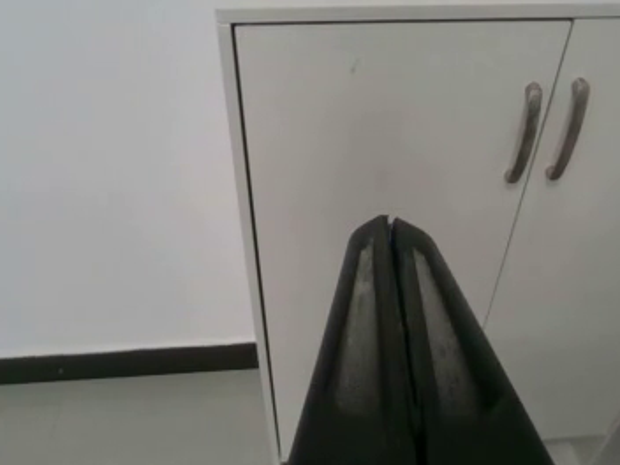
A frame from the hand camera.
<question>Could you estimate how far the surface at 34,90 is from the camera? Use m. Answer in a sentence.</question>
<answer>The surface at 34,90 appears at a camera distance of 0.666 metres.</answer>
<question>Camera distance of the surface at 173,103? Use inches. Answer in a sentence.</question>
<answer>The surface at 173,103 has a depth from the camera of 26.9 inches.</answer>
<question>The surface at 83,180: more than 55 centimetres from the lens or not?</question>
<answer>Yes</answer>
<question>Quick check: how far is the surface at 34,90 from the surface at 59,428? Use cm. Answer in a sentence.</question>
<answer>The direct distance between the surface at 34,90 and the surface at 59,428 works out to 54.5 centimetres.</answer>
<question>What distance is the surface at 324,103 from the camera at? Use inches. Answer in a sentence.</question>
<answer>The surface at 324,103 appears at a camera distance of 15.7 inches.</answer>
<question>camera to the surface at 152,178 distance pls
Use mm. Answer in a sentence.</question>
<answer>The z-distance from the camera to the surface at 152,178 is 747 millimetres.</answer>
